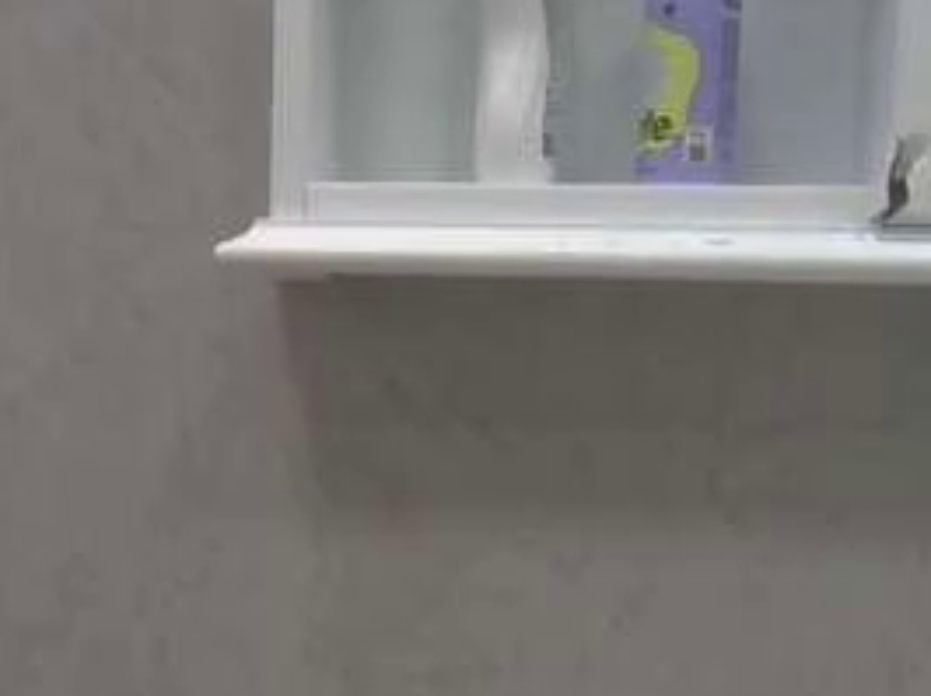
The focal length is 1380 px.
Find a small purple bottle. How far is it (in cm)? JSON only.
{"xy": [691, 5], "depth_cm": 61.6}
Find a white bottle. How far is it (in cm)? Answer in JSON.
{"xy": [512, 148], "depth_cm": 64.9}
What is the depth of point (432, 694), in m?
0.76
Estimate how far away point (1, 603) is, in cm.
80.1
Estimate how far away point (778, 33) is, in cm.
68.3
